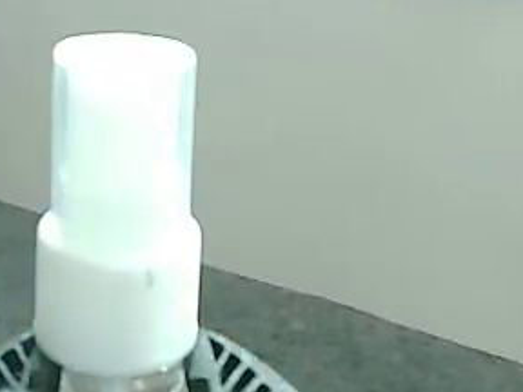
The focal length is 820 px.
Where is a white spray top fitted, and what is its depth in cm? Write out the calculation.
Pixel: (118, 242)
Edges: (115, 376), (124, 34)
Size in pixels = sqrt((124 - 115)^2 + (376 - 34)^2) = 342 px
Real size: about 4.6 cm
Distance from the camera = focal length * real size / size in pixels = 820 * 4.6 / 342 = 11.0 cm
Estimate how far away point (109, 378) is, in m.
0.11
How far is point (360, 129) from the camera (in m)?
0.44
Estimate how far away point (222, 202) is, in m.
0.49
